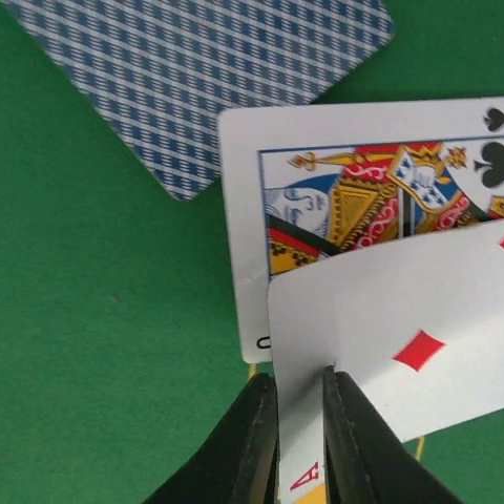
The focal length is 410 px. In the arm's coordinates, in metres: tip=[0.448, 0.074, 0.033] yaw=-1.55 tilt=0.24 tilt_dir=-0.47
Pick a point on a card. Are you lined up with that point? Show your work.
Card: pixel (429, 317)
Where the gripper would land: (301, 392)
Error right in the picture: about 0.033 m
Error up in the picture: about 0.014 m
Picture right, in the arm's axes = (cos(yaw), sin(yaw)) = (cos(-1.55), sin(-1.55)) = (0.021, -1.000)
Picture up, in the arm's axes = (-sin(yaw), cos(yaw)) = (1.000, 0.021)
Move = error right * picture right + error up * picture up = 0.033 * (0.021, -1.000) + 0.014 * (1.000, 0.021) = (0.015, -0.033) m
Goal = tip + move = (0.448, 0.074) + (0.015, -0.033) = (0.463, 0.041) m
Length of the move = sqrt(0.015^2 + (-0.033)^2) = 0.036 m
Lined up (within 0.02 m)? 0.036 >= 0.02, so no
